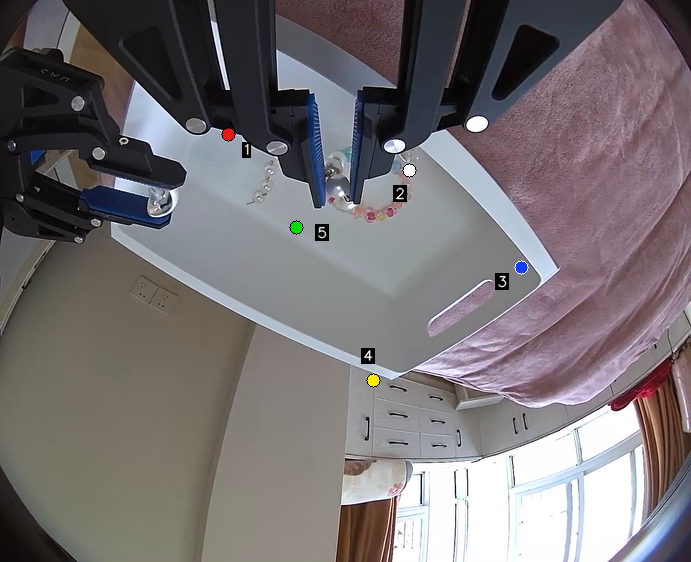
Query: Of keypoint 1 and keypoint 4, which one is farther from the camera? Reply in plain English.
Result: That's keypoint 4.
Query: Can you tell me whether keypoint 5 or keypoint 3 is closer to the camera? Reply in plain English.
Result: The nearer one is keypoint 3.
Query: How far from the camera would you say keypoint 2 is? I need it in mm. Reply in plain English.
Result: Keypoint 2 sits about 212 mm away.
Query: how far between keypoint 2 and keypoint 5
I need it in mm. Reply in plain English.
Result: It comes to 121 mm.
